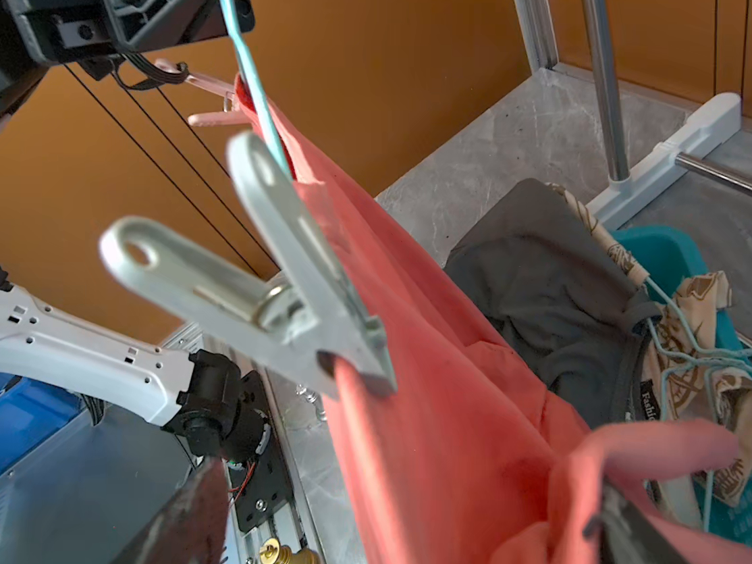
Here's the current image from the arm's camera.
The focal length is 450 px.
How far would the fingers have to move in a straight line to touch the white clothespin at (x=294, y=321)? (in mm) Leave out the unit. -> 41
